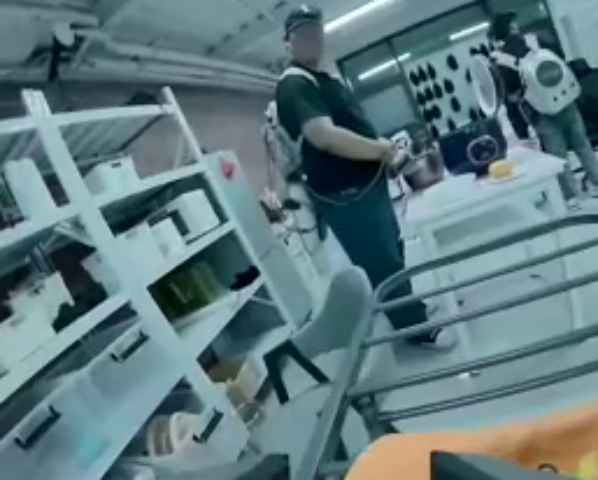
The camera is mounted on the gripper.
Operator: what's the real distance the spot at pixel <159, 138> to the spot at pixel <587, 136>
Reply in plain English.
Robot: Best guess: 12.3 feet.
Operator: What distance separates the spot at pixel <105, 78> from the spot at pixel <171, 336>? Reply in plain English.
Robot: Roughly 7.2 feet in a straight line.
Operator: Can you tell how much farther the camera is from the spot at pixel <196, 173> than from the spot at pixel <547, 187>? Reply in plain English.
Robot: It's 4.0 feet deeper.
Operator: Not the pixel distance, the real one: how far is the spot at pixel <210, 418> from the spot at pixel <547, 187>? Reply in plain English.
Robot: I'd say 5.1 feet.
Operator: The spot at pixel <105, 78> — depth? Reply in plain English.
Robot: 8.5 feet.
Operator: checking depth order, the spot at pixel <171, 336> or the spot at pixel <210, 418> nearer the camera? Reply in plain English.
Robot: The spot at pixel <210, 418> is nearer.
